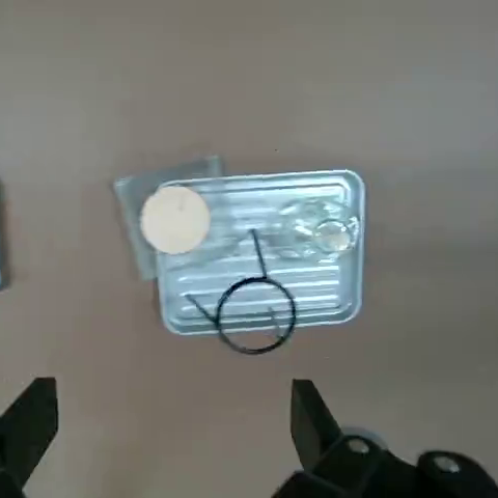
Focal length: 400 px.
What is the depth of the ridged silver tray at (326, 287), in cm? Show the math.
Actual span ~ 25.7 cm
Edges: (157, 259), (362, 246)
Span in pixels = sqrt((362 - 157)**2 + (259 - 246)**2) = 205 px
Distance = focal length * actual span / span in pixels = 400 * 25.7 / 205 = 50.1 cm
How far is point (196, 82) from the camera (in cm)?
46.5
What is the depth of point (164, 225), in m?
0.488
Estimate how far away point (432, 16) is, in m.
0.456
